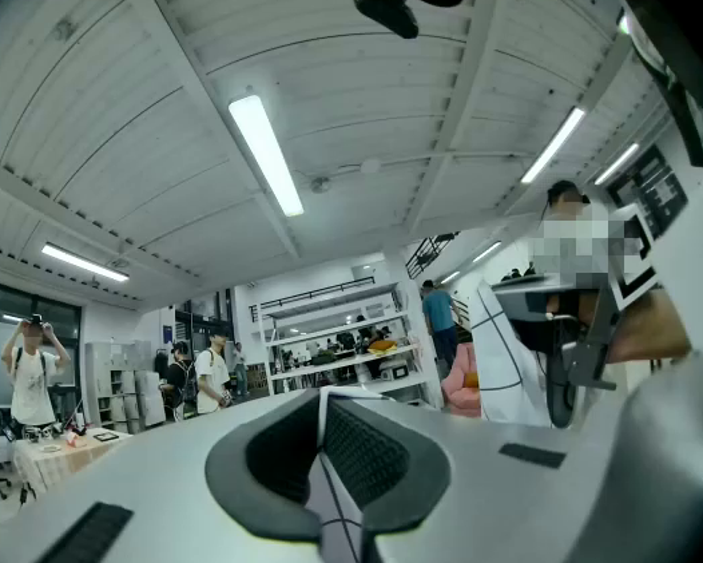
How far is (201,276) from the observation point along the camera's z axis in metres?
2.93

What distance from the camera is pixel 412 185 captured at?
8.097 feet

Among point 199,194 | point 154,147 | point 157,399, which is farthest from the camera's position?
point 157,399

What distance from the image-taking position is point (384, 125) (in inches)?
61.74

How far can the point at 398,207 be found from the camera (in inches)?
113.60

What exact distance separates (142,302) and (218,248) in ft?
8.64

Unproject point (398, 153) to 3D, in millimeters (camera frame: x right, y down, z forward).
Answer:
(521, -1327, 1921)

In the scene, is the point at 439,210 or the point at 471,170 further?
the point at 439,210

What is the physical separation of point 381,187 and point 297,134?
4.069 ft

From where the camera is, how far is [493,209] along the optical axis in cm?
345.4

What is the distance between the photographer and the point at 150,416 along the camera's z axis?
200.2 cm

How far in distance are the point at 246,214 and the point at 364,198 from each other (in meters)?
1.45

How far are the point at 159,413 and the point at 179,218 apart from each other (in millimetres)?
3570

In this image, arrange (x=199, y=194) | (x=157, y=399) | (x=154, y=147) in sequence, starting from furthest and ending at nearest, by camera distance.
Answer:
(x=157, y=399), (x=199, y=194), (x=154, y=147)

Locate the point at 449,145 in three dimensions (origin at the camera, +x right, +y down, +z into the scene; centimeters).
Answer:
(97.5, -130.3, 169.2)

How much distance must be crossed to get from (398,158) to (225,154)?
1631 mm

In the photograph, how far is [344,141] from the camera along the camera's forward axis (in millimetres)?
1634

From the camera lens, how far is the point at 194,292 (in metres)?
2.99

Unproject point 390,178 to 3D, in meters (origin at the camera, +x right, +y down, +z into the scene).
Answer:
(0.486, -1.211, 2.266)

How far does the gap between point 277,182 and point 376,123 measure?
1013 mm

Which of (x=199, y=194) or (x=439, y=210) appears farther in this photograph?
(x=439, y=210)

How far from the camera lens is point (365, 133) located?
1.61 metres
